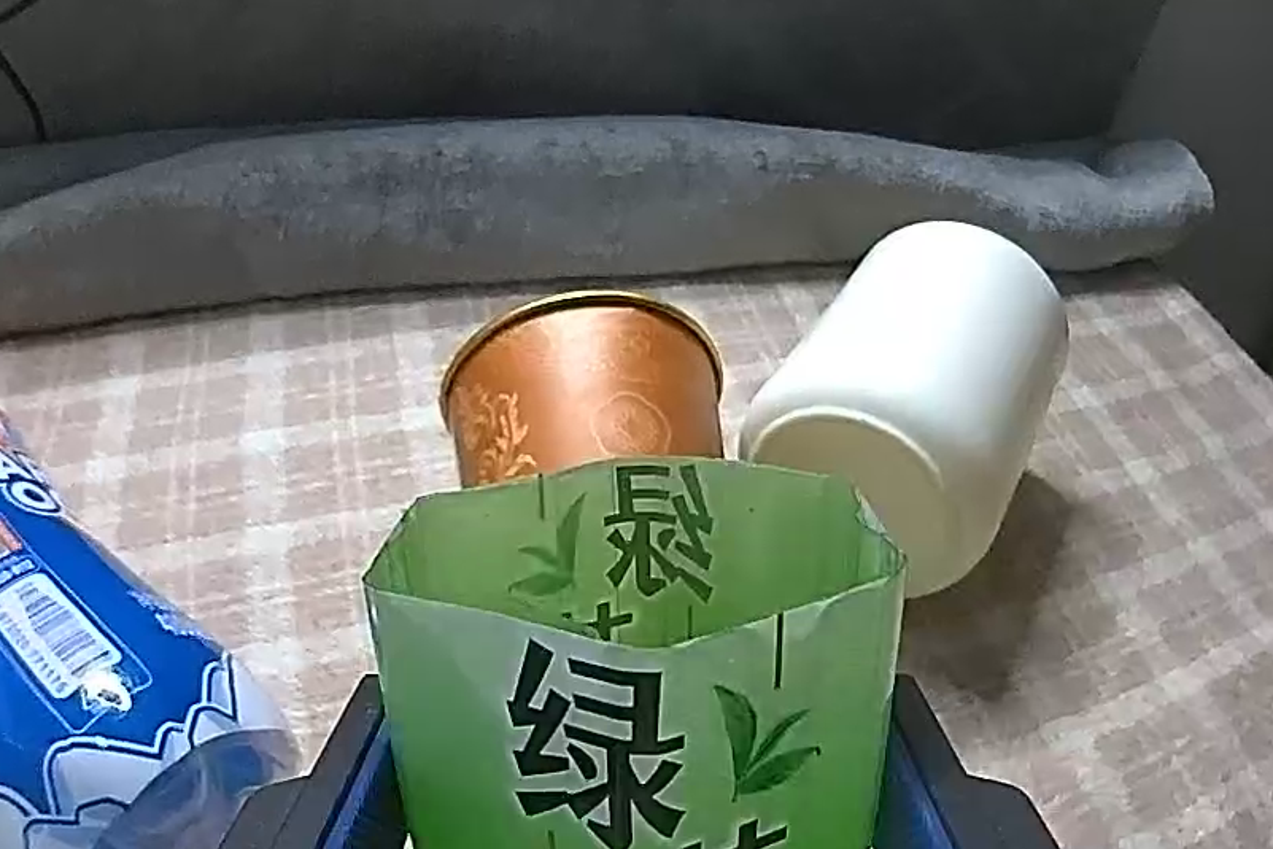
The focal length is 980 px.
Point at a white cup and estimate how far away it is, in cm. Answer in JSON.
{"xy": [917, 395], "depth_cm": 21.6}
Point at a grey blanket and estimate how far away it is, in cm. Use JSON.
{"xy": [150, 221], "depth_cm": 28.1}
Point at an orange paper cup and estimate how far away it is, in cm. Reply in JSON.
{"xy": [564, 380], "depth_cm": 21.0}
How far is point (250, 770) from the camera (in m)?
0.155
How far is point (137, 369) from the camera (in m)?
0.284
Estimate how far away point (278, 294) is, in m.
0.314
